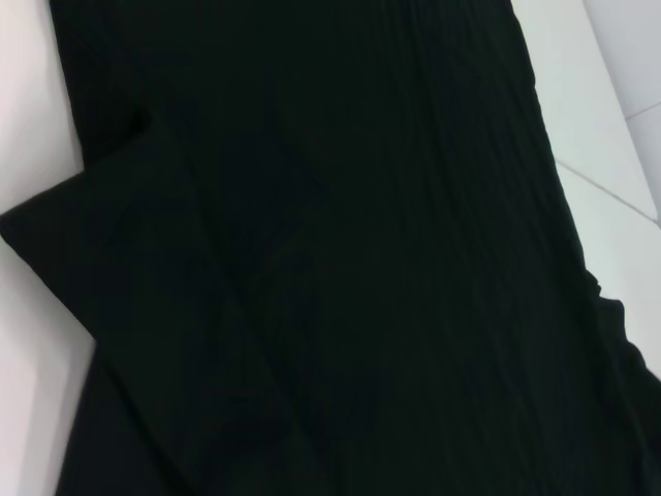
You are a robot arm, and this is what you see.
**Question:** Give the depth of the surface at (139, 34) relative to the camera.
(A) 27.9 cm
(B) 15.0 cm
(C) 52.0 cm
**Answer:** (A)

**Question:** Work out how far the surface at (29, 229) is from the camera's viewpoint.
(A) 44.3 cm
(B) 20.5 cm
**Answer:** (B)

**Question:** From the camera, how far is the surface at (455, 55)?
(A) 135.5 cm
(B) 84.9 cm
(C) 53.2 cm
**Answer:** (C)

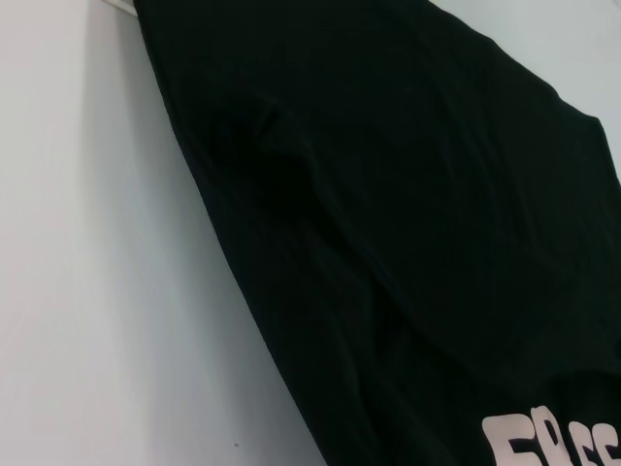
**Question:** Give the depth of the surface at (108, 195) relative to the camera.
(A) 22.0 cm
(B) 10.9 cm
**Answer:** (A)

**Question:** Work out how far the surface at (502, 308) is from the camera's viewpoint.
(A) 77.6 cm
(B) 52.4 cm
(C) 35.4 cm
(D) 23.9 cm
**Answer:** (C)

**Question:** From the camera, how far is the surface at (223, 116)?
(A) 46.6 cm
(B) 27.2 cm
(C) 15.9 cm
**Answer:** (B)

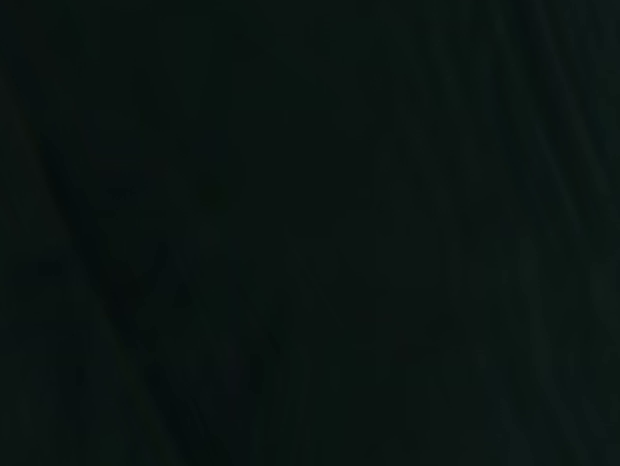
**Question:** Give the depth of the surface at (115, 173) relative to the camera.
(A) 13.9 cm
(B) 28.0 cm
(C) 19.8 cm
**Answer:** (B)

**Question:** Work out how far the surface at (279, 273) is from the camera's viewpoint.
(A) 19.0 cm
(B) 7.3 cm
(C) 11.7 cm
(D) 30.6 cm
**Answer:** (D)

**Question:** From the camera, how far is the surface at (5, 447)?
(A) 2.7 cm
(B) 5.5 cm
(C) 11.2 cm
(D) 22.8 cm
**Answer:** (D)

